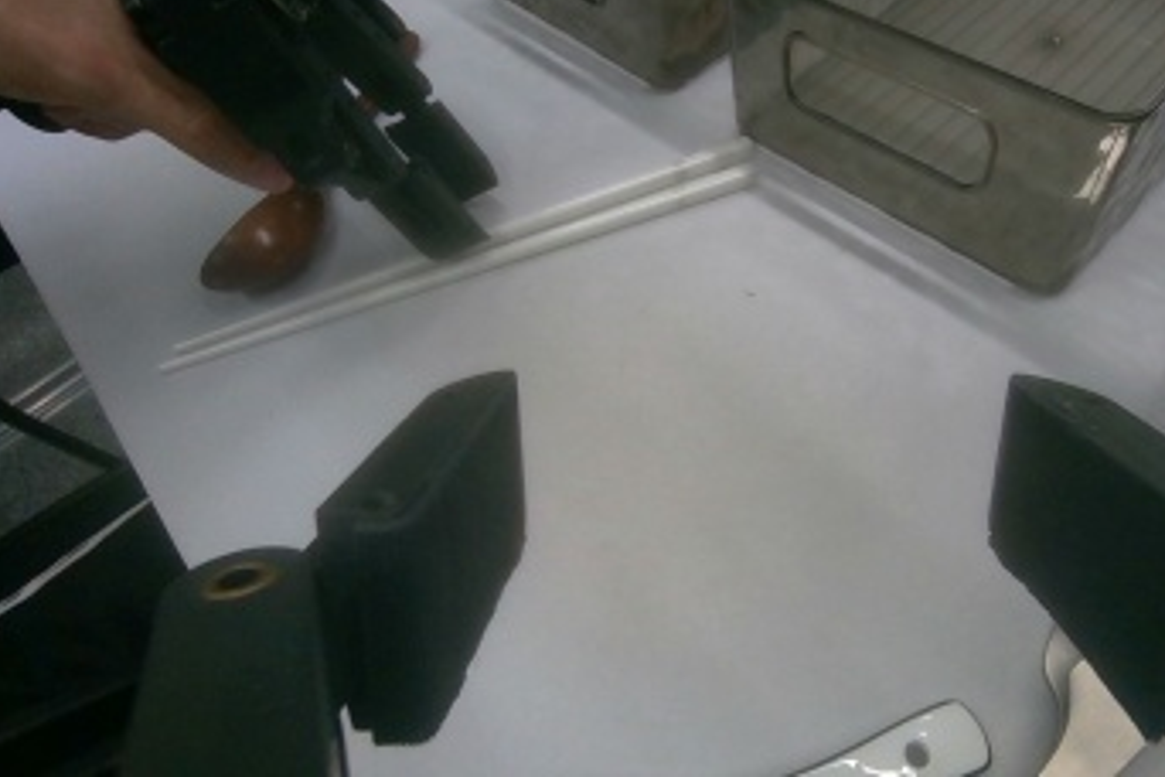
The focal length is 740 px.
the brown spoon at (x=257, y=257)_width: 3.1 cm
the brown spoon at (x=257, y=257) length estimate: 5.4 cm
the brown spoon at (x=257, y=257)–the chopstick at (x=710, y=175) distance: 18.6 cm
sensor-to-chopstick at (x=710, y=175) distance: 30.9 cm
